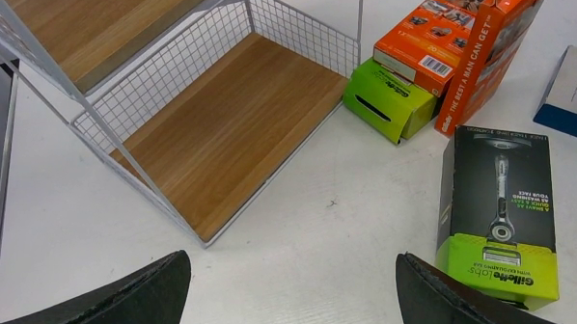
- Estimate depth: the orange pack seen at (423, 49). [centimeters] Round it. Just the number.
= 44
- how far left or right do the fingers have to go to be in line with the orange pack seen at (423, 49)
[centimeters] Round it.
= 13 right
